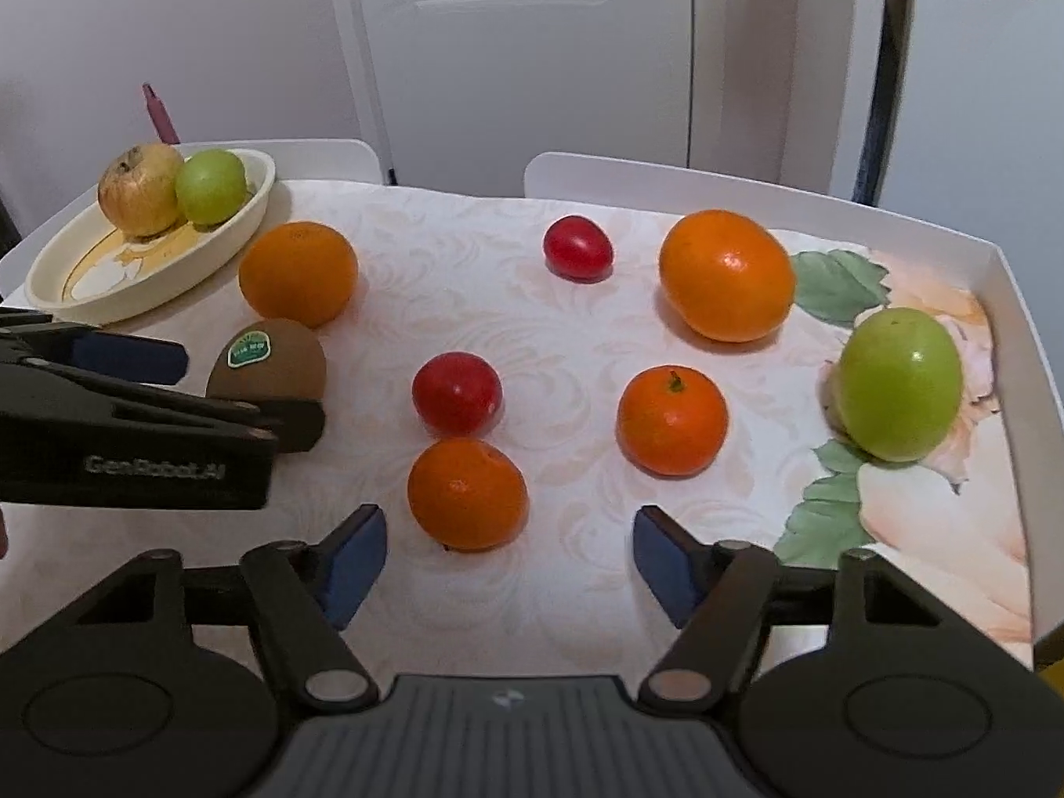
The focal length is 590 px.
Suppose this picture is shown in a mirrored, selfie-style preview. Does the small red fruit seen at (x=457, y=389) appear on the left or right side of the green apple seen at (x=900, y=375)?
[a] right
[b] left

[a] right

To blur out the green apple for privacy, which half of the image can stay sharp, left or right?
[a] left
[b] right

[a] left

